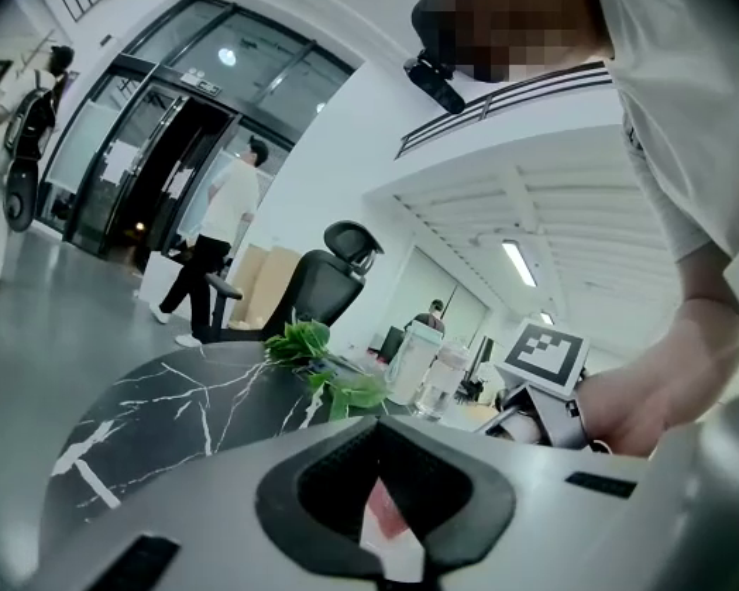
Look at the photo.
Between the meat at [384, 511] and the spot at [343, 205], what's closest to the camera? The meat at [384, 511].
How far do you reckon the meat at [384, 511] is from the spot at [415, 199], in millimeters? About 3532 mm.
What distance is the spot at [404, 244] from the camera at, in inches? About 144.2 in.
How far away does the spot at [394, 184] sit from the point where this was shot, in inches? About 99.6 in.
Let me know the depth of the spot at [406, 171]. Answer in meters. About 2.284 m.
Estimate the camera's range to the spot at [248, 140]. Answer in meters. About 2.530 m.
